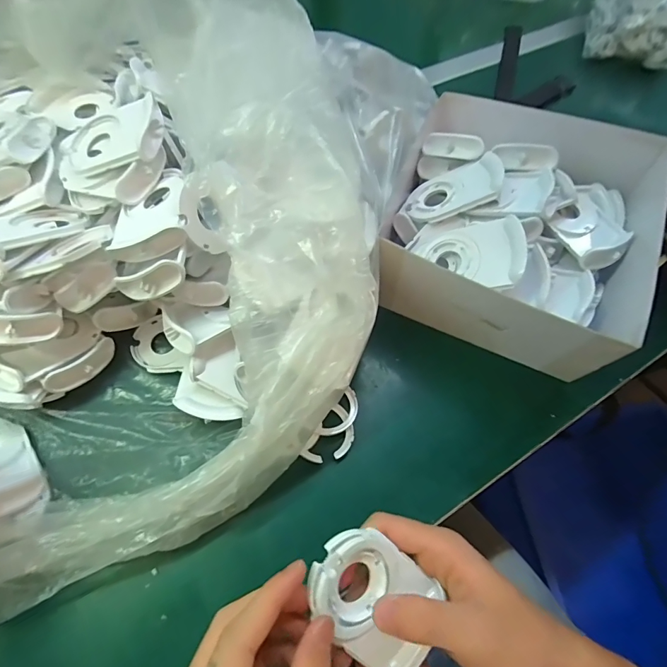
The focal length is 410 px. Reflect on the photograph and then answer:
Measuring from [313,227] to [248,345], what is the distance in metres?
0.09

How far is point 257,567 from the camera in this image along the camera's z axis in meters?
0.28

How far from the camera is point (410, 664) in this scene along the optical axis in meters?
0.23

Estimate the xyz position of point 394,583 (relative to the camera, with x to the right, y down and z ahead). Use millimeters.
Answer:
(34, 140, 227)

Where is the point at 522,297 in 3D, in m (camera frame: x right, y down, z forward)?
(0.156, -0.029, 0.337)

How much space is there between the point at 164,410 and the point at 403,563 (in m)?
0.21

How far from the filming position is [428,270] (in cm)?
30.7

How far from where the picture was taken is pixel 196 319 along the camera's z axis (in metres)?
0.32

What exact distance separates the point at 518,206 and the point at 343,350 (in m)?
0.21

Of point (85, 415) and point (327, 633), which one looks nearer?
point (327, 633)

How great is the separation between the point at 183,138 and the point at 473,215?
237 mm

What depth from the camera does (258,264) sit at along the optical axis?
27.7 centimetres

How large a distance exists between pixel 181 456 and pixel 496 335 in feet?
0.89

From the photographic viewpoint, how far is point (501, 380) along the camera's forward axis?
371mm

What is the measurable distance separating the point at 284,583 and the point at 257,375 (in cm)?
12.5

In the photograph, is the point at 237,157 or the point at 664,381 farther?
the point at 664,381

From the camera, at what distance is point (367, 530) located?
22.7 centimetres

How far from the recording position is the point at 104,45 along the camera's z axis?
39.8cm

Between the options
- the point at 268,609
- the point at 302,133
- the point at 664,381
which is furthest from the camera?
the point at 664,381

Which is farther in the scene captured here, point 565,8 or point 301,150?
point 565,8

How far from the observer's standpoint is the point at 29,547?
0.847 feet

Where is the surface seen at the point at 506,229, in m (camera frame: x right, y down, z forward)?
(0.132, -0.079, 0.311)

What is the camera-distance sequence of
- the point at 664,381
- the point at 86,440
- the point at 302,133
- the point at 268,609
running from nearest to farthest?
the point at 268,609
the point at 302,133
the point at 86,440
the point at 664,381
